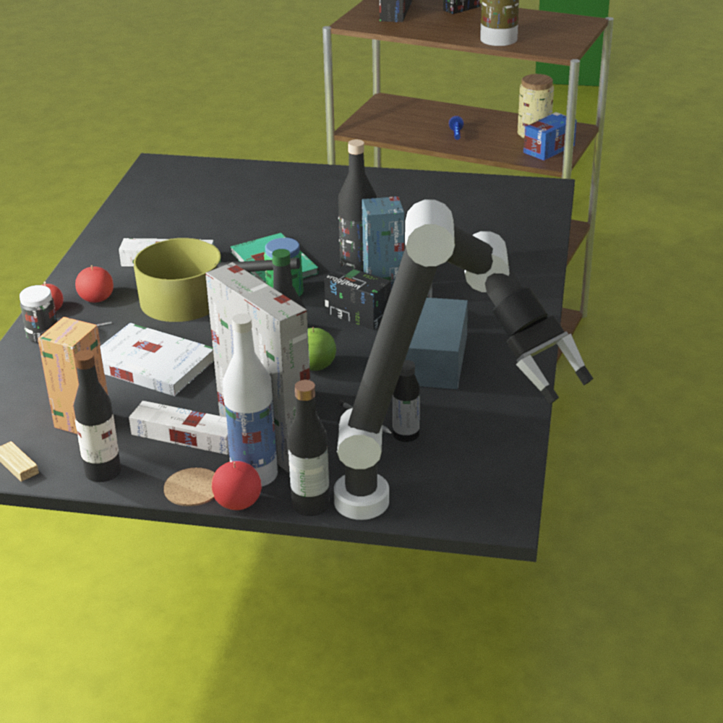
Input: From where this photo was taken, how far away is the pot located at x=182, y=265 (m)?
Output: The camera sees the pot located at x=182, y=265 at a depth of 2.68 meters.
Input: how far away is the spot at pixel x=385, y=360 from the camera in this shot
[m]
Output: The distance from the camera to the spot at pixel x=385, y=360 comes out to 1.91 meters.
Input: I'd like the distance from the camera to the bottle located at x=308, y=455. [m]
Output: From the lens, the bottle located at x=308, y=455 is about 2.01 meters away.
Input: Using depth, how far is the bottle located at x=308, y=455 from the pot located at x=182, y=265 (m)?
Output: A straight line from the bottle located at x=308, y=455 to the pot located at x=182, y=265 would be 0.81 meters long.
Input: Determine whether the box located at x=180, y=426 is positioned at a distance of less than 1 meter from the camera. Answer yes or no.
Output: no
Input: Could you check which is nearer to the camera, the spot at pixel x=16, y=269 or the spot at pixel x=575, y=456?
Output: Of the two, the spot at pixel x=16, y=269 and the spot at pixel x=575, y=456, the one nearest the camera is the spot at pixel x=575, y=456.
